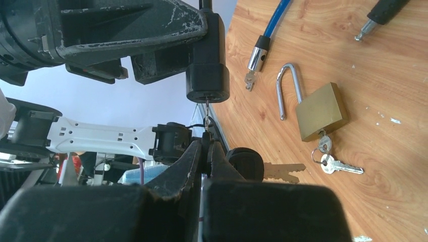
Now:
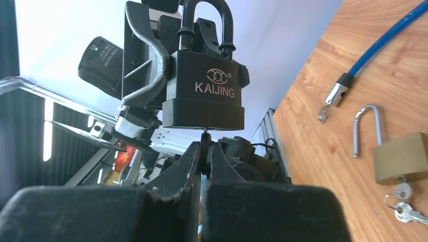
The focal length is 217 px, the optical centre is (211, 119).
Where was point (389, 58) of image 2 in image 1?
[296, 14]
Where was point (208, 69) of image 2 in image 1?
moved
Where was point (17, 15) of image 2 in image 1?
out of view
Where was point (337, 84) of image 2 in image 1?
[256, 49]
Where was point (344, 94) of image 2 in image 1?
[264, 57]
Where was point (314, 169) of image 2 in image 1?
[250, 138]
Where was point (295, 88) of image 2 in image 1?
hidden
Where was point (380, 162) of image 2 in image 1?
[303, 120]
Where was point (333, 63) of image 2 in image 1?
[251, 28]
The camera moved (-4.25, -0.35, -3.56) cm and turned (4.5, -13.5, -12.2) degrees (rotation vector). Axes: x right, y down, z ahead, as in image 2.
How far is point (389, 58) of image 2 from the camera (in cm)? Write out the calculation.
Match in image 1: (296, 14)
Lens distortion: small
Corrected for the turn = (296, 14) rotated by (-4.5, 13.5, 12.2) degrees = (380, 49)
Disparity in x = 380 - 389 = -9 px, too small to triangulate
Estimated depth ≈ 32.3 cm
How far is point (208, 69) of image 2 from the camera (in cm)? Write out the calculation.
Match in image 1: it moved, so can't triangulate
Estimated depth ≈ 13.9 cm
